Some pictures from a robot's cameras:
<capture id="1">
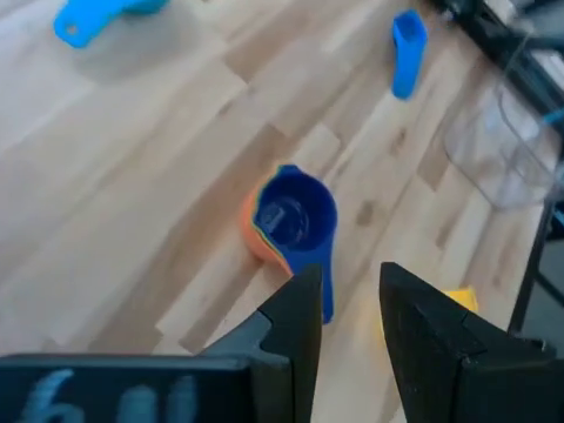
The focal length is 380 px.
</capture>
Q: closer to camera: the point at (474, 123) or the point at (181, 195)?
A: The point at (181, 195) is nearer the lens.
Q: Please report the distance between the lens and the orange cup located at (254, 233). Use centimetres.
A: 33.6 centimeters from the camera.
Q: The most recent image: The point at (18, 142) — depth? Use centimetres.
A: Close to 33.2 centimeters.
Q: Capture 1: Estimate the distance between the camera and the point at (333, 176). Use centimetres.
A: It's 43.6 centimeters away.
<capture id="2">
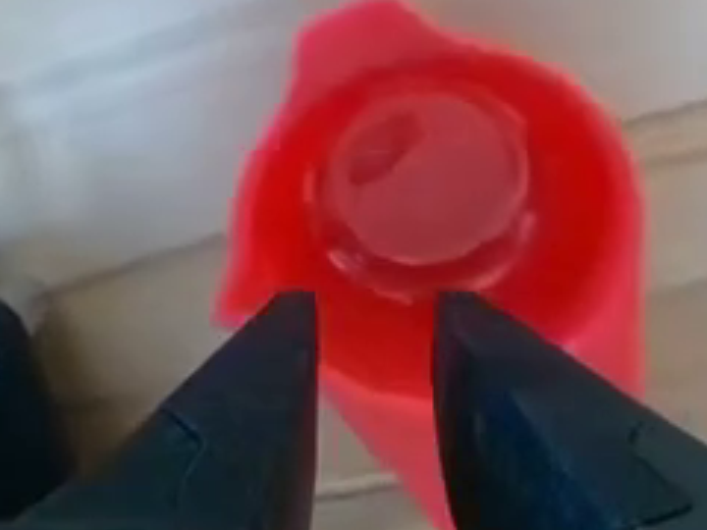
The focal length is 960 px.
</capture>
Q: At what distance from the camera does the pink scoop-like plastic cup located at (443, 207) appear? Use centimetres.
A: Roughly 16.0 centimeters from the viewpoint.
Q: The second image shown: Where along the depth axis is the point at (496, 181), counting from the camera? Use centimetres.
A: About 15.8 centimeters from the camera.
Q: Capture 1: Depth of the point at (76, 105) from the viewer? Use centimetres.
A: I'd estimate 35.6 centimeters.
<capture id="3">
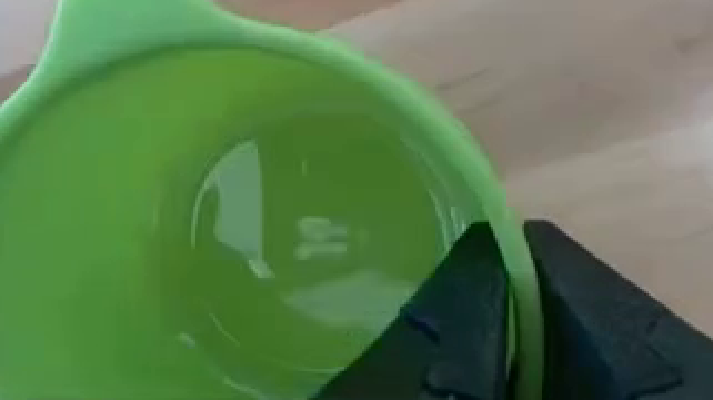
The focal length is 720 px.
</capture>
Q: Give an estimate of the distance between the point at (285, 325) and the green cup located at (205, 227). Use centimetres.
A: ~2.5 centimeters
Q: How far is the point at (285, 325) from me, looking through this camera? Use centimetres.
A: Approximately 14.7 centimeters.
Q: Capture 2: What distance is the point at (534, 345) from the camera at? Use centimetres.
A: Maybe 9.2 centimeters.
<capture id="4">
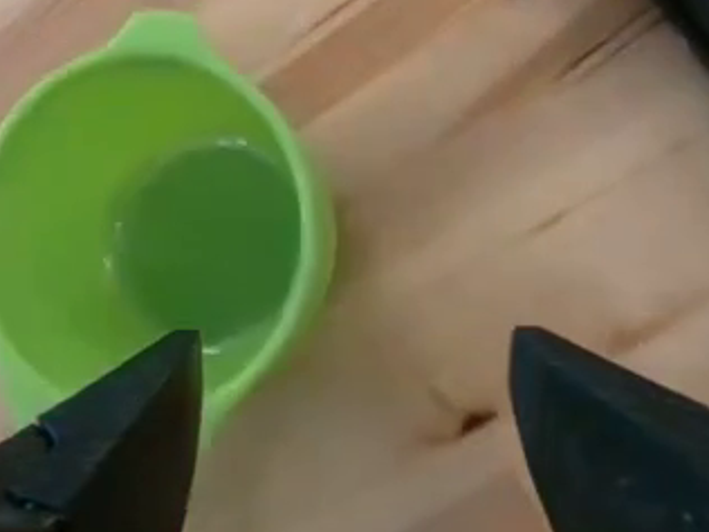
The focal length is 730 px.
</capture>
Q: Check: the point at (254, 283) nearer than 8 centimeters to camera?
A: No
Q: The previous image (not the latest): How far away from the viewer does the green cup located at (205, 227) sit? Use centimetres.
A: About 14.6 centimeters.
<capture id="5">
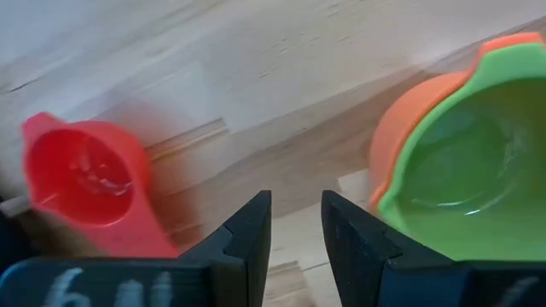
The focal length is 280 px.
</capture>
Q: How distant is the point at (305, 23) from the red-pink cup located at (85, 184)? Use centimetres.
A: Around 15.5 centimeters, point to point.
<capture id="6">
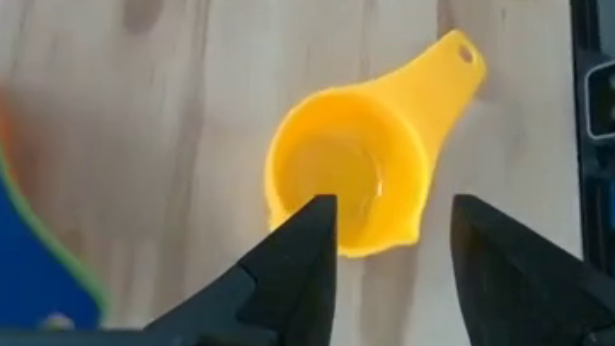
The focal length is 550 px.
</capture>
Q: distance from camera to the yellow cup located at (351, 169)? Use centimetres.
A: About 27.1 centimeters.
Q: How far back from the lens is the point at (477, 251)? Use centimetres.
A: Around 8.9 centimeters.
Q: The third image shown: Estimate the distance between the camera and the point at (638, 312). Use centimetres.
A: Somewhere near 7.3 centimeters.
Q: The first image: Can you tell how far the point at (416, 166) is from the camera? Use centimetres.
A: Depth: 48.9 centimeters.
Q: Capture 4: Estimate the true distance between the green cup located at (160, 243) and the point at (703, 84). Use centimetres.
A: Close to 14.2 centimeters.
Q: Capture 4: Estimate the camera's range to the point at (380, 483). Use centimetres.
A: It's roughly 18.8 centimeters from the lens.
